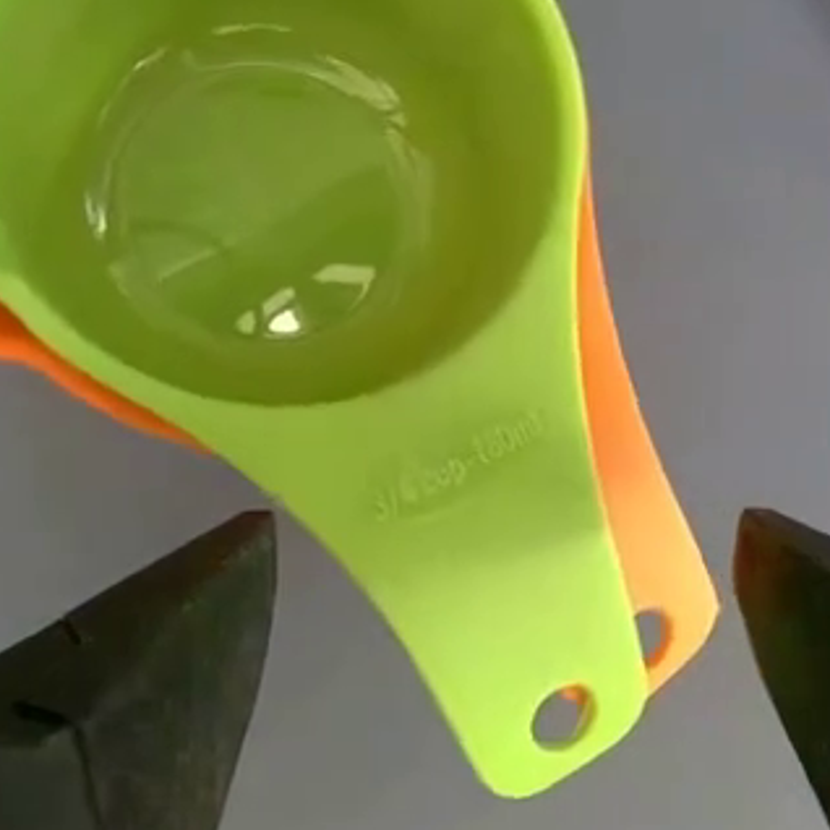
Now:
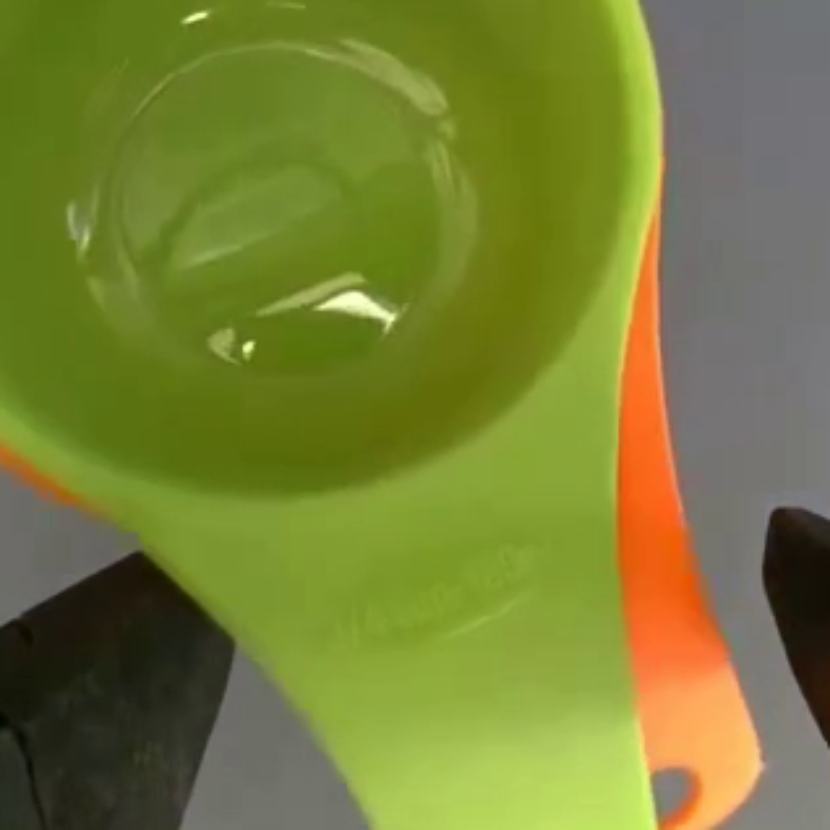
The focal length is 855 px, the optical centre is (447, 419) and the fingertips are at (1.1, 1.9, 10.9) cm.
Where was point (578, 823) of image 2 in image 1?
[580, 655]
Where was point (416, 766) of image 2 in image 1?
[446, 608]
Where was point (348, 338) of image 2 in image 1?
[330, 303]
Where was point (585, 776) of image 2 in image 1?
[582, 610]
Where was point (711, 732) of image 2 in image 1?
[676, 578]
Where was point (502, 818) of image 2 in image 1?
[520, 652]
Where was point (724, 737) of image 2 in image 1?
[687, 583]
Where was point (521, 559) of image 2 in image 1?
[514, 433]
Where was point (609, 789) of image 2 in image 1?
[602, 622]
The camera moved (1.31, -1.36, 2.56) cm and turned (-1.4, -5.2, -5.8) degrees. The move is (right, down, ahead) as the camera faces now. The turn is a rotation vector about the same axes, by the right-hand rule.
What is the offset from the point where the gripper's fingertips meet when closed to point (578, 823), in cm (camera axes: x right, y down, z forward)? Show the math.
Match in image 1: (580, 655)
Lens distortion: small
Corrected for the turn = (580, 655) rotated by (1.4, 5.2, 5.8) degrees = (636, 653)
Disparity in y = 653 - 823 = -170 px
Pixels from centre = 653 - 419 = 234 px
Depth = (focal length * move down - pixels from centre * move ahead) / disparity = (855 * (-1.36) - 234 * 2.56) / (-170) = (-1162.8 - 599.04) / (-170) = -1761.84 / (-170) = 10.4 cm
Right of the camera = (x - centre x) * depth / focal length = (578 - 447) * 10.4 / 855 = 1.6 cm
Down from the camera = (y - centre y) * depth / focal length = (823 - 419) * 10.4 / 855 = 4.9 cm
Offset = (right, down, depth) - fingertips = (1.6, 4.9, 10.4) - (1.1, 1.9, 10.9) = (0.5, 3.0, -0.5) cm
If I closed now, would that point be between the fingertips? no
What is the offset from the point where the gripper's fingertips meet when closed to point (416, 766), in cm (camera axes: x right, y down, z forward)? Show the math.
Match in image 1: (446, 608)
Lens distortion: small
Corrected for the turn = (446, 608) rotated by (1.4, 5.2, 5.8) degrees = (505, 590)
Disparity in y = 590 - 766 = -176 px
Pixels from centre = 590 - 419 = 171 px
Depth = (focal length * move down - pixels from centre * move ahead) / disparity = (855 * (-1.36) - 171 * 2.56) / (-176) = (-1162.8 - 437.76) / (-176) = -1600.56 / (-176) = 9.1 cm
Right of the camera = (x - centre x) * depth / focal length = (416 - 447) * 9.1 / 855 = -0.3 cm
Down from the camera = (y - centre y) * depth / focal length = (766 - 419) * 9.1 / 855 = 3.7 cm
Offset = (right, down, depth) - fingertips = (-0.3, 3.7, 9.1) - (1.1, 1.9, 10.9) = (-1.4, 1.8, -1.8) cm
If I closed now, would that point be between the fingertips? maybe
